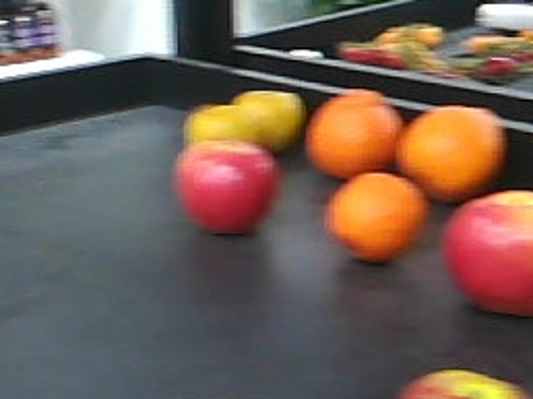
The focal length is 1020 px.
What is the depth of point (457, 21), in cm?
182.3
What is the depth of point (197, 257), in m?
0.95
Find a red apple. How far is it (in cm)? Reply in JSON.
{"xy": [511, 242], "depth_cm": 75.6}
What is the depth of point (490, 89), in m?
1.17
